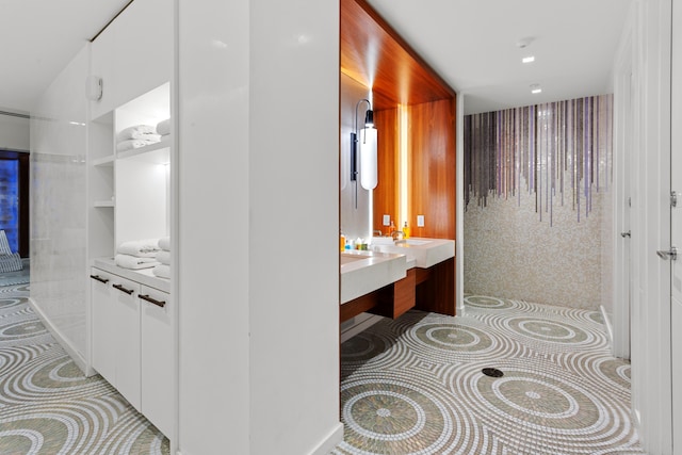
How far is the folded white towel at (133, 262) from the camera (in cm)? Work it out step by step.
Edge pixels: (113, 259), (156, 265)
Real span ~ 23.8 cm
Span in pixels = sqrt((156 - 113)**2 + (265 - 259)**2) = 43 px
Focal length ~ 360 px
Distance = focal length * real span / span in pixels = 360 * 23.8 / 43 = 199.3 cm
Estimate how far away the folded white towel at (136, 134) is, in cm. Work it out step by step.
Edge pixels: (116, 135), (161, 135)
Real span ~ 26.1 cm
Span in pixels = 161 - 116 = 45 px
Distance = focal length * real span / span in pixels = 360 * 26.1 / 45 = 208.8 cm
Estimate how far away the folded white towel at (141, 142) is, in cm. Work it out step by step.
Edge pixels: (116, 144), (161, 136)
Real span ~ 26.3 cm
Span in pixels = sqrt((161 - 116)**2 + (144 - 136)**2) = 46 px
Distance = focal length * real span / span in pixels = 360 * 26.3 / 46 = 205.8 cm
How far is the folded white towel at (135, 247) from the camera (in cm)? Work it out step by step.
Edge pixels: (116, 248), (159, 248)
Real span ~ 24.6 cm
Span in pixels = 159 - 116 = 43 px
Distance = focal length * real span / span in pixels = 360 * 24.6 / 43 = 206.0 cm
